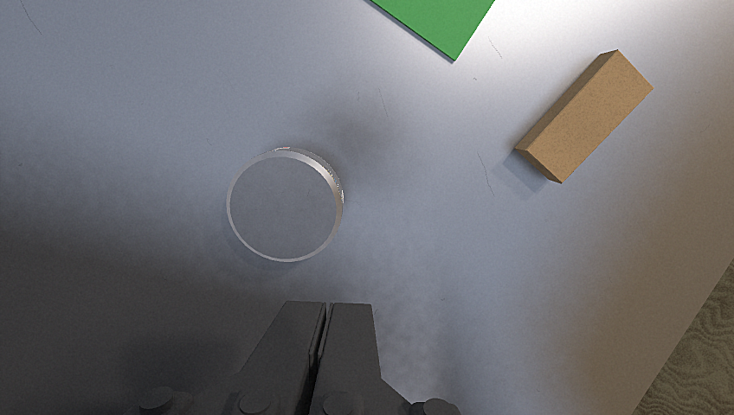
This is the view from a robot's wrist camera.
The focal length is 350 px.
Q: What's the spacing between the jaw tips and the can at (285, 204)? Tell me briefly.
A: It measures 17.2 centimeters.
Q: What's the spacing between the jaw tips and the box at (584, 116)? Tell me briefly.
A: It measures 25.7 centimeters.
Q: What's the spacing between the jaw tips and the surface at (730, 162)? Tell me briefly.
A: It measures 37.4 centimeters.
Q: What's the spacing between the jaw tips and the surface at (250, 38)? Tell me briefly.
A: It measures 24.1 centimeters.
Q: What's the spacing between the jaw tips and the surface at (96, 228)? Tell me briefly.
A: It measures 29.3 centimeters.
